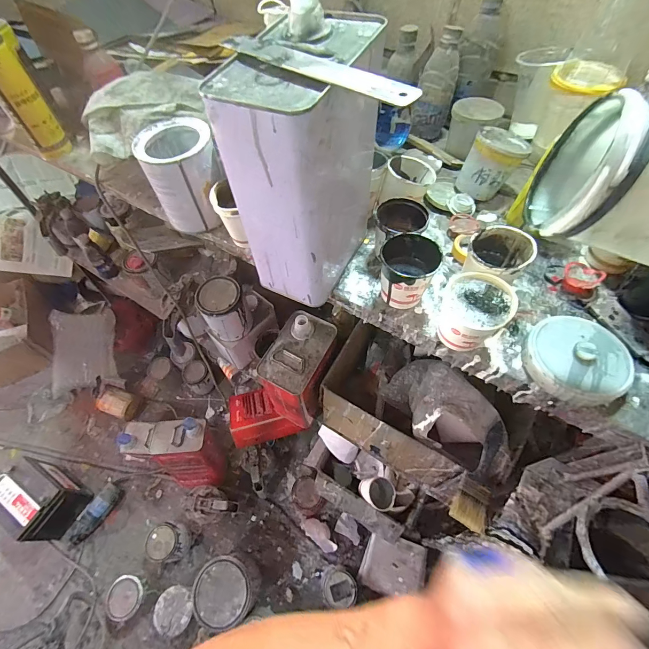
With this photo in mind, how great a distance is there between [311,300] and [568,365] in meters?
0.29

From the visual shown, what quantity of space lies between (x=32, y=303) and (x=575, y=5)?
1.85 m

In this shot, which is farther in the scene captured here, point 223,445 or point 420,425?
point 223,445

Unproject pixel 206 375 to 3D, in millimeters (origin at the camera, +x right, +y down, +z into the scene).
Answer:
(-474, 200, 1317)

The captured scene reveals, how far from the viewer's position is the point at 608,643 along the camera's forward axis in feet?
0.62

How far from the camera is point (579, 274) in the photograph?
459mm

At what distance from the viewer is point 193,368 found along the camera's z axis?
4.305 feet

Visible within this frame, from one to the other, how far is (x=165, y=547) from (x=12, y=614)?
1.775ft

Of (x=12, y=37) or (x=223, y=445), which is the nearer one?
(x=12, y=37)

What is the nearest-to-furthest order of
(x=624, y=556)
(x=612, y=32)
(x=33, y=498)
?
(x=612, y=32) < (x=624, y=556) < (x=33, y=498)

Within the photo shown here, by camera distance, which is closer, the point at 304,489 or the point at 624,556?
the point at 624,556

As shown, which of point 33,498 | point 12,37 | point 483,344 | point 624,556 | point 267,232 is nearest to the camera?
point 267,232

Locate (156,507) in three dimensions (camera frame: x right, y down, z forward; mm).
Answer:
(-603, 647, 1184)

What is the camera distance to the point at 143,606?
3.341 ft

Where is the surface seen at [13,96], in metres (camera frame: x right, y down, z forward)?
(-0.535, -0.391, 0.529)

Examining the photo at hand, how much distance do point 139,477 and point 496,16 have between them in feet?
5.14

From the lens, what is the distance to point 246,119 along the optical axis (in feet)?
0.84

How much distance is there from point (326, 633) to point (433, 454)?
1.310 feet

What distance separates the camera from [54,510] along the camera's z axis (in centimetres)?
101.7

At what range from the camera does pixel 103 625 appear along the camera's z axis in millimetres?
997

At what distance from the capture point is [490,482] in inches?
24.16

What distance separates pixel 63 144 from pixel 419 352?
0.89m

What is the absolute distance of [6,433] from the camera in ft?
4.22
